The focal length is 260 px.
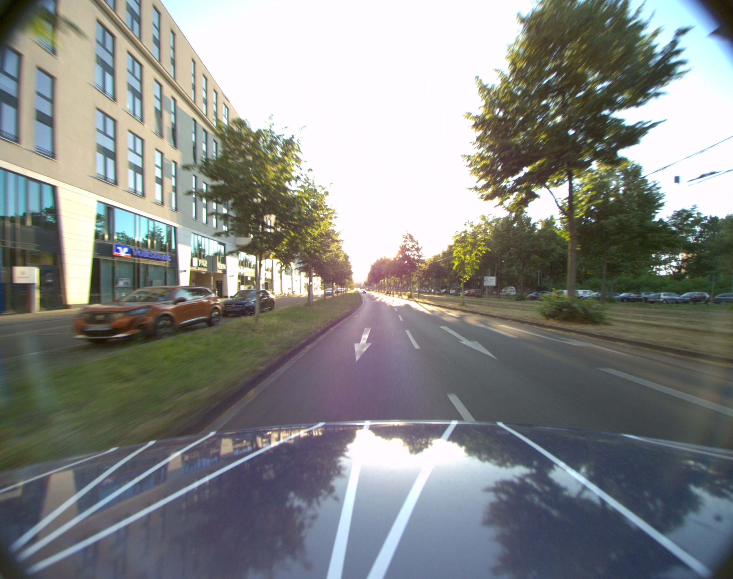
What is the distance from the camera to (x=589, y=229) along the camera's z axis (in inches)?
798

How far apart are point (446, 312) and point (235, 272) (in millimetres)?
29465

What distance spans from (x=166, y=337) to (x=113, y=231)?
17165 mm

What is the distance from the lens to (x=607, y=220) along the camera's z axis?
60.8 ft

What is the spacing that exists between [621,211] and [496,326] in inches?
649

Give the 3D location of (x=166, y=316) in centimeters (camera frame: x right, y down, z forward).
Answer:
(-545, 65, 697)

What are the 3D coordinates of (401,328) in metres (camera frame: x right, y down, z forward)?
(1.40, 1.53, 10.83)

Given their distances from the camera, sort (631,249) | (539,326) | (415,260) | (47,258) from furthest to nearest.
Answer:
1. (415,260)
2. (631,249)
3. (47,258)
4. (539,326)

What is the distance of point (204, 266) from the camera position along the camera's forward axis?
91.6 feet

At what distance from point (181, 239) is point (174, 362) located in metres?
24.5

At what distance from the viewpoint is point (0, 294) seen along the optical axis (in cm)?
1186

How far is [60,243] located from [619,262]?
47.0m

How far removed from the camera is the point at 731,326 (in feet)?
34.5

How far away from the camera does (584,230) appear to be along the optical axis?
20761mm

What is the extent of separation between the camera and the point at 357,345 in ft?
25.2

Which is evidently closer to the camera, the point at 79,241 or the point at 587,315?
the point at 587,315

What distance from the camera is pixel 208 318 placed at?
29.8 ft

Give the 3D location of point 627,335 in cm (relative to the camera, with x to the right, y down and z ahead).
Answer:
(777, 129, 771)

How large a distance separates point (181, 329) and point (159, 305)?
0.91m

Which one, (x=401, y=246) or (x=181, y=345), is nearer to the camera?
(x=181, y=345)

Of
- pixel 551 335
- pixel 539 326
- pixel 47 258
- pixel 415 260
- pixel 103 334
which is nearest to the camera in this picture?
pixel 103 334

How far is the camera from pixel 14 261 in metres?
12.6

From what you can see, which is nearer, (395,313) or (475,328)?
(475,328)
